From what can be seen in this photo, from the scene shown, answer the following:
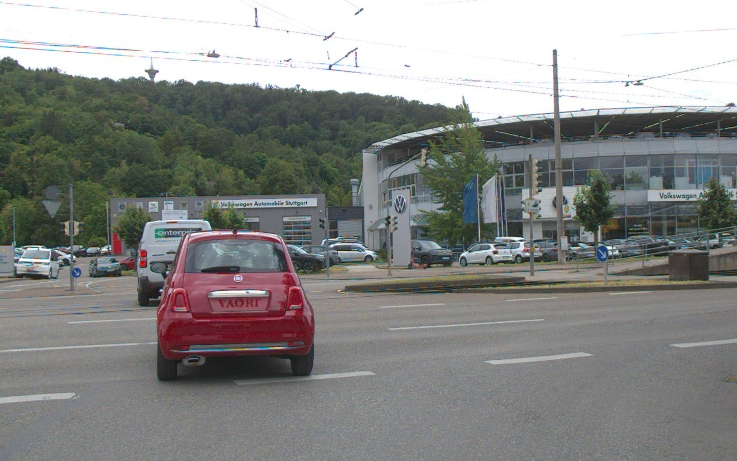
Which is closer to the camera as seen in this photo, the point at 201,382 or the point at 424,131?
the point at 201,382

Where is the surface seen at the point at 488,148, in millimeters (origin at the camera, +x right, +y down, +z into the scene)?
(12329, -8018, 77016)

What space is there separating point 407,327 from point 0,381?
597cm

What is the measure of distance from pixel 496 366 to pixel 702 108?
2716 inches

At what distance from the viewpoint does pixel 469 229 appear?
68191 mm

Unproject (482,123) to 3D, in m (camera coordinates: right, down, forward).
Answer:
(11.33, -10.14, 74.88)

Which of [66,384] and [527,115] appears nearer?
[66,384]

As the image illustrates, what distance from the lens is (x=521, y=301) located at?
53.7ft

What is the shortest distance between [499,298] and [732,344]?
7.28 metres

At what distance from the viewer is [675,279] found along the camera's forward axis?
2080 centimetres

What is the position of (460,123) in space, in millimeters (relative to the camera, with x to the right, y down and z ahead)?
(8573, -9509, 70245)

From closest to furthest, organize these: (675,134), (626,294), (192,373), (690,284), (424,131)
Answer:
(192,373)
(626,294)
(690,284)
(675,134)
(424,131)

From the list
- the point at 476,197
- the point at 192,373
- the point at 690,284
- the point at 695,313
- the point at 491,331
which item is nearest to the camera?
the point at 192,373

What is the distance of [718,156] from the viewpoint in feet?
234

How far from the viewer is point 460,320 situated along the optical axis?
12917mm

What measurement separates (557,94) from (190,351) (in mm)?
44040

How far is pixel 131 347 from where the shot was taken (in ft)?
33.2

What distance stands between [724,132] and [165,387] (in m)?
75.2

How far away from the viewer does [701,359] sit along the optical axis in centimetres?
913

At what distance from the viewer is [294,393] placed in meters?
7.26

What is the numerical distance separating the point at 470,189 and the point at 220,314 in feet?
193

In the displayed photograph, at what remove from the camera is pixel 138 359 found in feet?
29.8

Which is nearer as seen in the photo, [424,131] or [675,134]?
[675,134]
